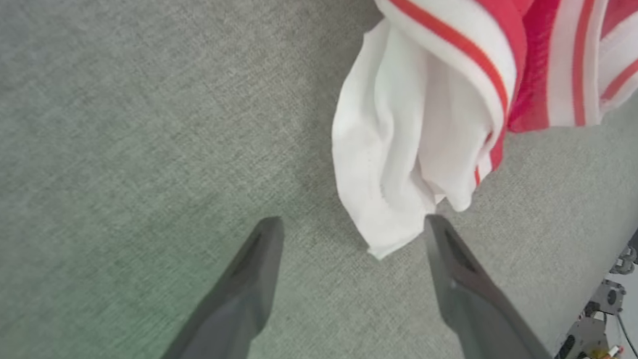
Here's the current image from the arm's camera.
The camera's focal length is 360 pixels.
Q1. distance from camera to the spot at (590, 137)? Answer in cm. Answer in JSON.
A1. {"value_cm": 20.8}

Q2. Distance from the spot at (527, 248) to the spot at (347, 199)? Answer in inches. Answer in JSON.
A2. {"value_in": 4.9}

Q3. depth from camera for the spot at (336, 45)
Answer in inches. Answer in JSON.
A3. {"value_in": 5.7}

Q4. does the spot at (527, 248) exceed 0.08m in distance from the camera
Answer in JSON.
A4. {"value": true}

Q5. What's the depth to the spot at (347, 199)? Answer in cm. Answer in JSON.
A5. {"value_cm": 14.3}

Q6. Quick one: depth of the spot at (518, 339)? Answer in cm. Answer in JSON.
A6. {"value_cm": 6.1}

